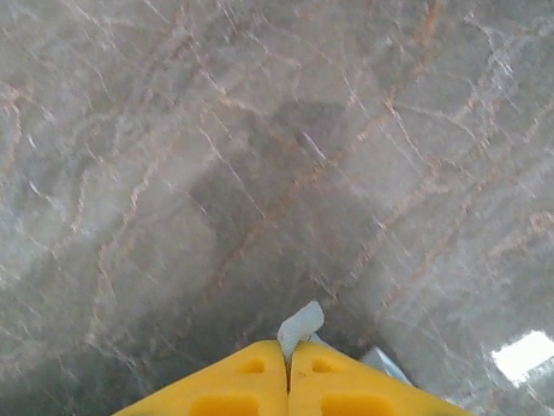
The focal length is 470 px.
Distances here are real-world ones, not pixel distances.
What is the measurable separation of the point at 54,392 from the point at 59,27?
0.380 feet

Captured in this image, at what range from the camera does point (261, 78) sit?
0.456 ft

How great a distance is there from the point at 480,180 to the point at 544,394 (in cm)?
7.4

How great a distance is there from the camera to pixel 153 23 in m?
0.138

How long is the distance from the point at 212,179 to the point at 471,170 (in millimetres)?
79

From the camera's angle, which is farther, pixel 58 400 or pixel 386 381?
pixel 58 400

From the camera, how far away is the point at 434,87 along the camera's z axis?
0.138 m

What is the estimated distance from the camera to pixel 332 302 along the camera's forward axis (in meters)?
0.149

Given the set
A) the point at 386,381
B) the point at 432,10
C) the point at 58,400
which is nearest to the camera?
the point at 386,381

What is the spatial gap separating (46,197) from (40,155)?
0.013 meters

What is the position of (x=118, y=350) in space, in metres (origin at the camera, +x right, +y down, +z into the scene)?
(-0.051, 0.046, 0.154)

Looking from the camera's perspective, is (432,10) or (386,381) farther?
(432,10)

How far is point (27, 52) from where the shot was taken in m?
0.140

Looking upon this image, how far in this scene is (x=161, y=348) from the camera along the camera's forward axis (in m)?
0.153

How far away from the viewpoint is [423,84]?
0.451 ft

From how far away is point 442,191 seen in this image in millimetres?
142

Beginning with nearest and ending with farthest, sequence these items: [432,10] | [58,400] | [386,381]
[386,381]
[432,10]
[58,400]

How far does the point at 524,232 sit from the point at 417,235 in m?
0.033

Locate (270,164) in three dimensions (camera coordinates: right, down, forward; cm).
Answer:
(-0.2, -1.3, 14.3)

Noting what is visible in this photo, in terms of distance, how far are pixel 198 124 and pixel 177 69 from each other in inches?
0.69

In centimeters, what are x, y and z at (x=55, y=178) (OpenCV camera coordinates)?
(-6.8, -0.9, 14.6)

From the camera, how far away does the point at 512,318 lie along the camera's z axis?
14.8 cm
